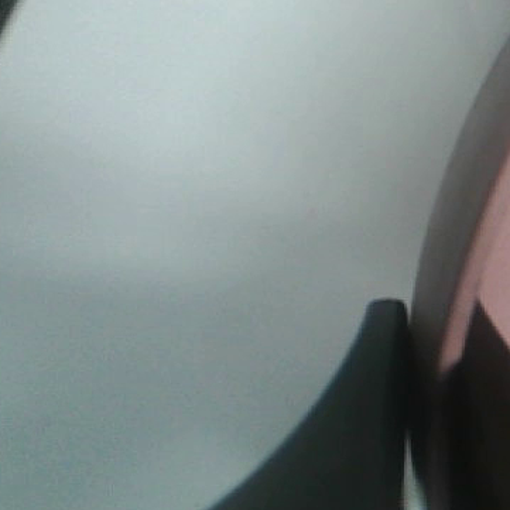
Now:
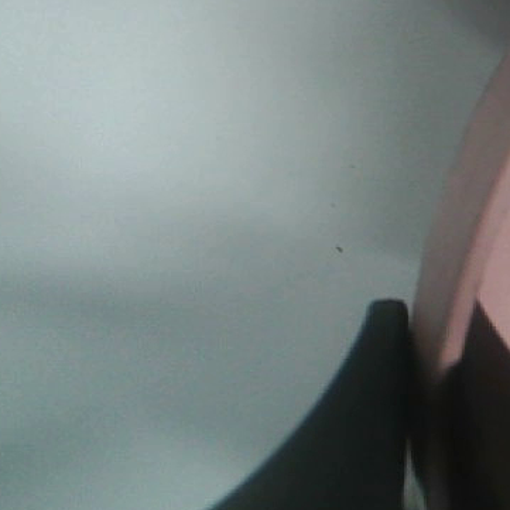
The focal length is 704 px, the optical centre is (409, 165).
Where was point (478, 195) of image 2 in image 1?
moved
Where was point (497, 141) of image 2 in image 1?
moved
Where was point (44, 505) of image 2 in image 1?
hidden
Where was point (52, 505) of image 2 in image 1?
hidden
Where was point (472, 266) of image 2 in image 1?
moved
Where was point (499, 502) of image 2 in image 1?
on the gripper
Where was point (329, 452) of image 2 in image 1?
on the gripper
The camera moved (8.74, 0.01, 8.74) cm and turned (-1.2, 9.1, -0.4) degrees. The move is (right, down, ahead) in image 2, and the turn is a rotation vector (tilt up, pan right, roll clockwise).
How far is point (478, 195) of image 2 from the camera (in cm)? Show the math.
Match in image 1: it moved, so can't triangulate
Depth ≈ 8.2 cm
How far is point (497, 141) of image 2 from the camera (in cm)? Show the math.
Match in image 1: it moved, so can't triangulate
Depth ≈ 8.2 cm
